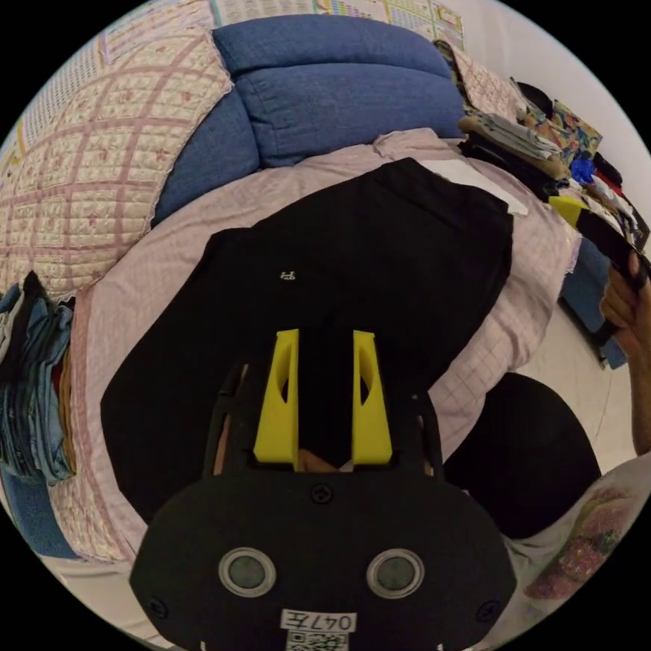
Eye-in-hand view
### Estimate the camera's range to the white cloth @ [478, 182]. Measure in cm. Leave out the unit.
52.5

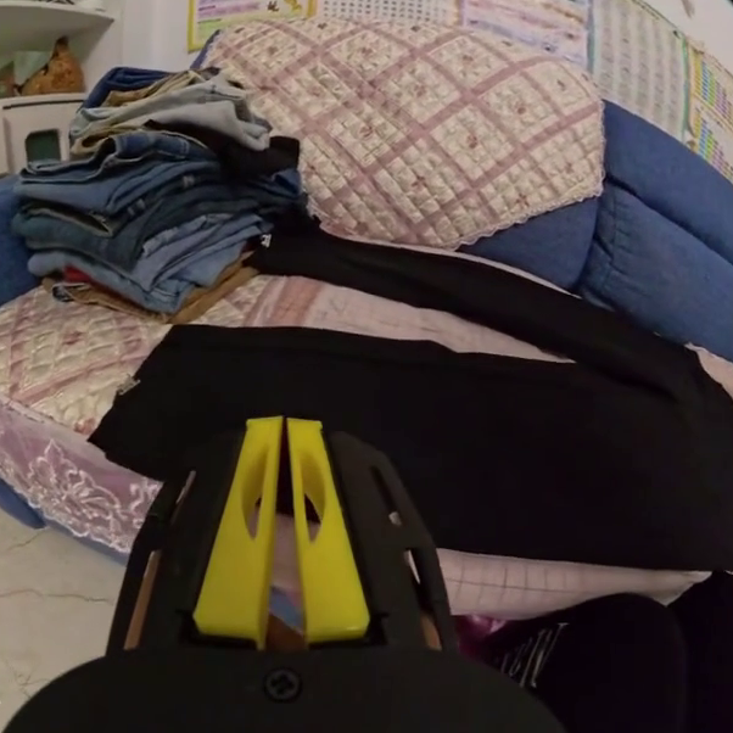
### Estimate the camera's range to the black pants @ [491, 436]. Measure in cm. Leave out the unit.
40.0

